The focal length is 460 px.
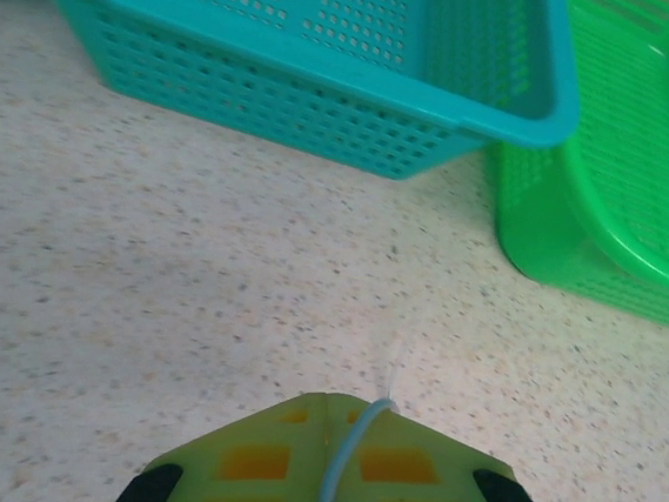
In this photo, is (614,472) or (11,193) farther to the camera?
(614,472)

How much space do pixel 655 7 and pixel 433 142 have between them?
0.369m

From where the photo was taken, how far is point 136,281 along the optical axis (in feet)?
0.721

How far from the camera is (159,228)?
233mm

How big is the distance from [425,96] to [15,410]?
0.211 m

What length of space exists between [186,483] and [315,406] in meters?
0.028

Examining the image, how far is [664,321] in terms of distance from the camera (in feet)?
0.980

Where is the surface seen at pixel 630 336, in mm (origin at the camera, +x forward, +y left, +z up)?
(314, -201, -58)

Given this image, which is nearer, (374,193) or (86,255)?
(86,255)

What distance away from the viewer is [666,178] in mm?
389

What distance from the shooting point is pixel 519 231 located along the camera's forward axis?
27.9cm

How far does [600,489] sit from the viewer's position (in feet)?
0.857

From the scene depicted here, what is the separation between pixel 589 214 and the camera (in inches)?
8.07

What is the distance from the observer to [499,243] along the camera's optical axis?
30.6 centimetres

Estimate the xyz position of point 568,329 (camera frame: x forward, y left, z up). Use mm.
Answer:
(298, -151, -51)

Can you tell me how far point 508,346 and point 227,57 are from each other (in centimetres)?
22.2

